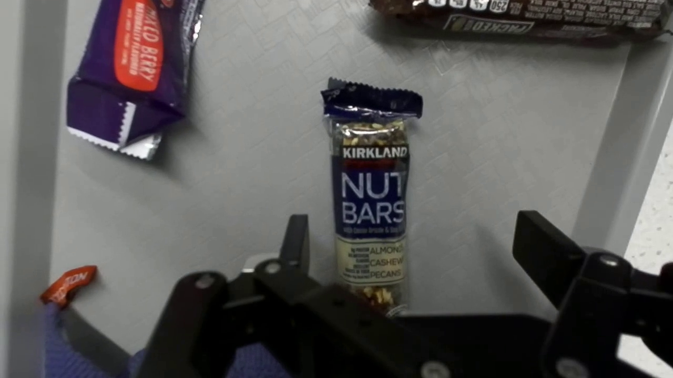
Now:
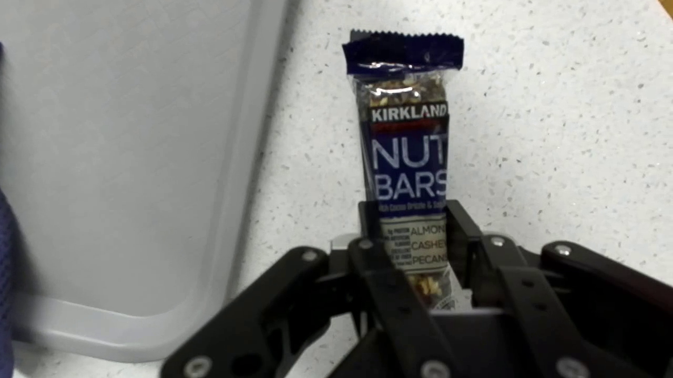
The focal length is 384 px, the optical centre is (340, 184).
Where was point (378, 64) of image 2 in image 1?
moved
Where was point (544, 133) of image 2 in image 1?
out of view
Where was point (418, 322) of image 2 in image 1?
on the gripper
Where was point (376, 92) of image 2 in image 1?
moved
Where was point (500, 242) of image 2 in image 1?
on the gripper
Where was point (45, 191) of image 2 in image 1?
out of view
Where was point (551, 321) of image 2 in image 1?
on the gripper
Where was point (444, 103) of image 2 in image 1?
moved
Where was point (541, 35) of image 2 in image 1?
out of view
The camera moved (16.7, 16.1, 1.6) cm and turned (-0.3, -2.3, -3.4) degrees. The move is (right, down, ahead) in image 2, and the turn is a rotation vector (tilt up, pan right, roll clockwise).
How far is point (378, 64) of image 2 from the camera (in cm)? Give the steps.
Same point in image 1: it moved, so can't triangulate
Estimated depth ≈ 14.1 cm
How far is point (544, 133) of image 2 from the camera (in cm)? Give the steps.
Same point in image 1: out of view, so can't triangulate
Estimated depth ≈ 21.2 cm
